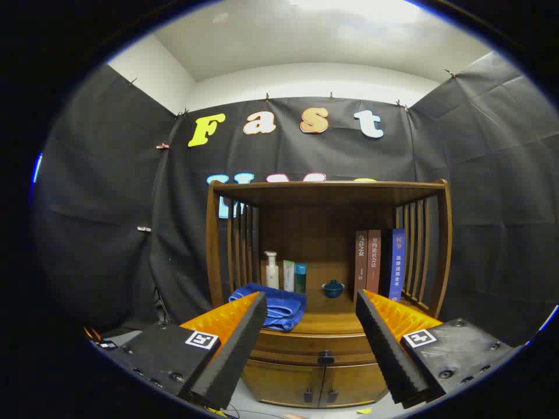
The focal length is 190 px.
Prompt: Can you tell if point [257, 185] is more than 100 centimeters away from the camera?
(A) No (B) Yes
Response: (A)

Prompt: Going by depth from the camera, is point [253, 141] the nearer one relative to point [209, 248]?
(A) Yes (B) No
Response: (B)

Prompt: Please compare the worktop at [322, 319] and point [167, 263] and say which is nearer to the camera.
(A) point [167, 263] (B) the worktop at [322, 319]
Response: (B)

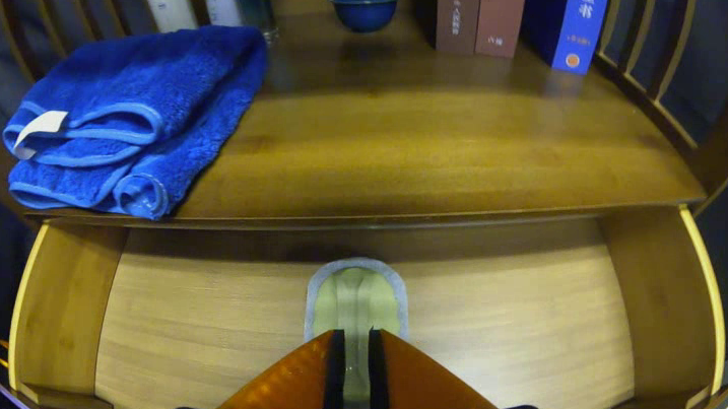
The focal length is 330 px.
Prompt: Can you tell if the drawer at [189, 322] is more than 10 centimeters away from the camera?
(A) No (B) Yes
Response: (B)

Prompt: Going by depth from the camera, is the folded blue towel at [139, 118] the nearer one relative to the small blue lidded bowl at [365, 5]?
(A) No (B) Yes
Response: (B)

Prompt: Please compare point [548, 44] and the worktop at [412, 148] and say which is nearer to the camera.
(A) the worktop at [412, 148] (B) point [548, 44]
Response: (A)

